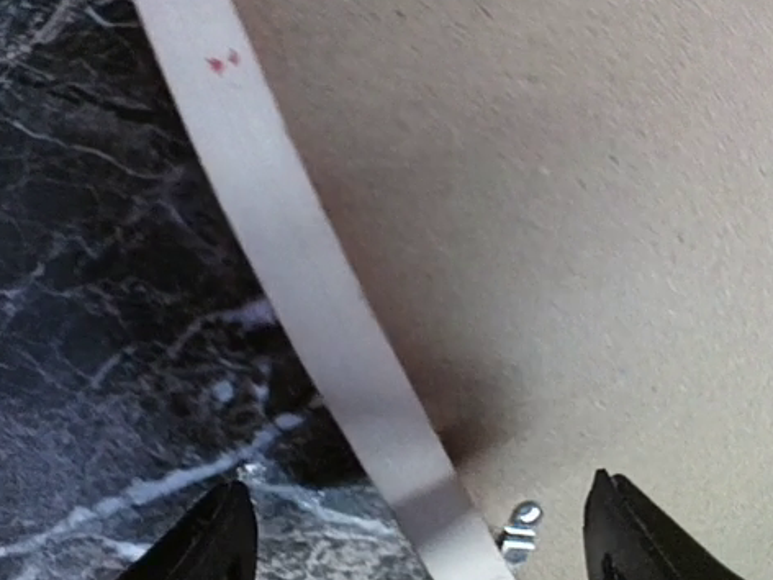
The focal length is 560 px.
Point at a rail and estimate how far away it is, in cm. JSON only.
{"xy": [251, 163], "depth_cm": 8.9}
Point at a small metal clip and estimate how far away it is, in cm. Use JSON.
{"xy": [521, 526], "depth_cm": 11.9}
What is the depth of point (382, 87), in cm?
10.2
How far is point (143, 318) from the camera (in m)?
0.11
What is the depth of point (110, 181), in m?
0.10
